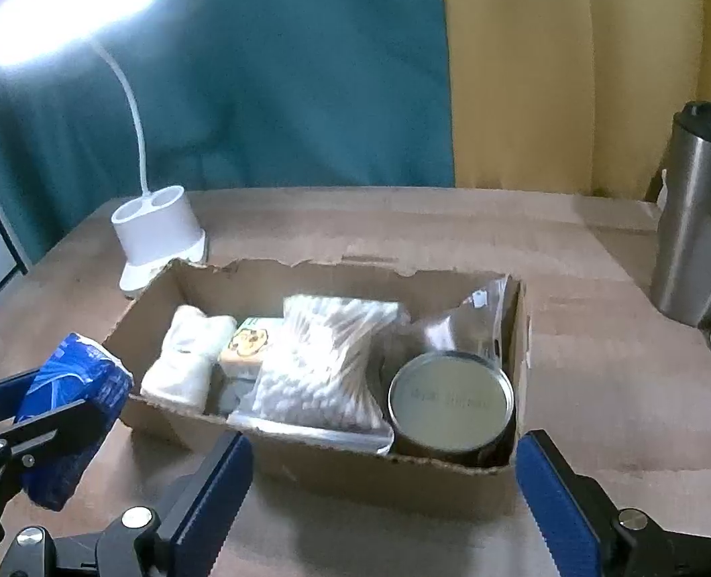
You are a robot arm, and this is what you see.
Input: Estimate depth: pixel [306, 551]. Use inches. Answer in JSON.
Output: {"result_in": 7.2}
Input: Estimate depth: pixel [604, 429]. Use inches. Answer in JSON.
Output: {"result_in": 8.0}
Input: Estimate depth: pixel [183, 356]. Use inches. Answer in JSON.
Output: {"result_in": 10.3}
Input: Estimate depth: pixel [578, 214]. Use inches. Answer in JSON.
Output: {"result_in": 15.4}
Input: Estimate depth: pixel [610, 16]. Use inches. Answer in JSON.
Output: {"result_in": 10.9}
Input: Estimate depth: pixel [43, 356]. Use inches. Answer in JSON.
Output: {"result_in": 13.5}
